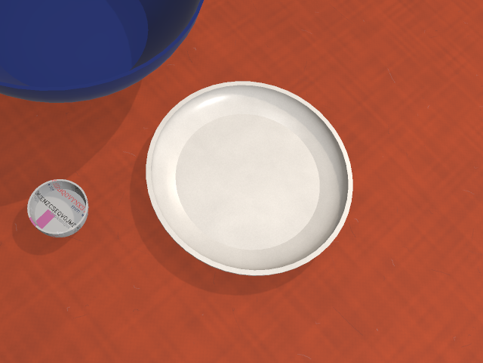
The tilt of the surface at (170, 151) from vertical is 67°.
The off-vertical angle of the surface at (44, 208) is 90°.
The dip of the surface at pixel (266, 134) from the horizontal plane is 0°.
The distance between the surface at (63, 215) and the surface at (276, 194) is 13.8cm.
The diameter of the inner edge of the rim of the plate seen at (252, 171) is 13.1cm.
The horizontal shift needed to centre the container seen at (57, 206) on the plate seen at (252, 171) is 12.3cm.
